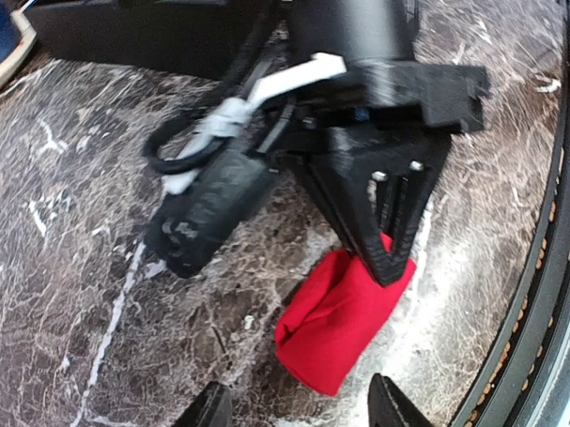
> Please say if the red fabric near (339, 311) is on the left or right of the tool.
right
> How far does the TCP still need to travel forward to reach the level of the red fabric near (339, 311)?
approx. 58 millimetres
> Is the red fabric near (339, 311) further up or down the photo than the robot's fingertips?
up
